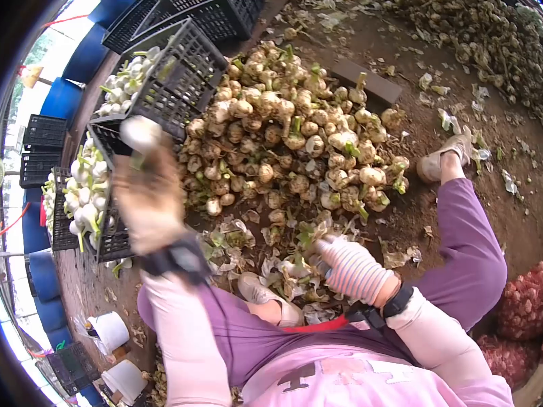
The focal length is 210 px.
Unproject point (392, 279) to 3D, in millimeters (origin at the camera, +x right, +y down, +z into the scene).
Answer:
(164, 106, 238)

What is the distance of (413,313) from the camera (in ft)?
0.662

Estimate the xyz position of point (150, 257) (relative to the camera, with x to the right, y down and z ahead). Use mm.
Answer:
(-142, 59, 207)

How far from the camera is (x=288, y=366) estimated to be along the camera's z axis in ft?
0.796

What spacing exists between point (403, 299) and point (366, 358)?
109mm

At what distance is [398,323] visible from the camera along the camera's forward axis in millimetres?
212

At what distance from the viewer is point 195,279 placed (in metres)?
0.225

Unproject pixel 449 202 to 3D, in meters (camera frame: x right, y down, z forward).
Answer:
(0.376, -0.006, 0.326)

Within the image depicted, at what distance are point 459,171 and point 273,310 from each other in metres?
0.604

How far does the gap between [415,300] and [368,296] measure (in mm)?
69

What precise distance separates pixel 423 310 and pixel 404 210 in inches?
14.83

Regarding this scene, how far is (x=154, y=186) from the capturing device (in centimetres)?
24.8

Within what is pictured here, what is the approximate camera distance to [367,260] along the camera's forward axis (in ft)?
0.891

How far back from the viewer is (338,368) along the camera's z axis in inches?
7.69

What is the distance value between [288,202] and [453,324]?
490mm

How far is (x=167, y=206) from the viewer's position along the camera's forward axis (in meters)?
0.234

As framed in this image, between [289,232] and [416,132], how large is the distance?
0.495 m

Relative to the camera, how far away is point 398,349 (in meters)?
0.237
